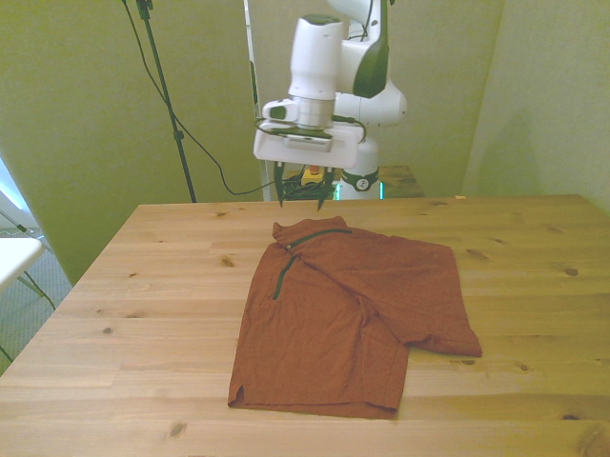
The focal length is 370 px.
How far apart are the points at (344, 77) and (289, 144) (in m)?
0.160
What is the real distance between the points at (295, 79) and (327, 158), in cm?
15.5
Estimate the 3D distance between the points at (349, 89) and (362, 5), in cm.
19.5
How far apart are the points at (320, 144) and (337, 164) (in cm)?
5.1
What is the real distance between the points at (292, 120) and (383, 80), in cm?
19.4
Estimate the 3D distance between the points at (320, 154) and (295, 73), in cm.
15.2
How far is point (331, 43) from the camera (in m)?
0.607
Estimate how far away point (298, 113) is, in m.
0.656
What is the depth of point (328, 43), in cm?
60.5
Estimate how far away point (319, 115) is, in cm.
65.8
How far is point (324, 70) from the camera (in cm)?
62.2
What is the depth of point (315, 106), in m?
0.648
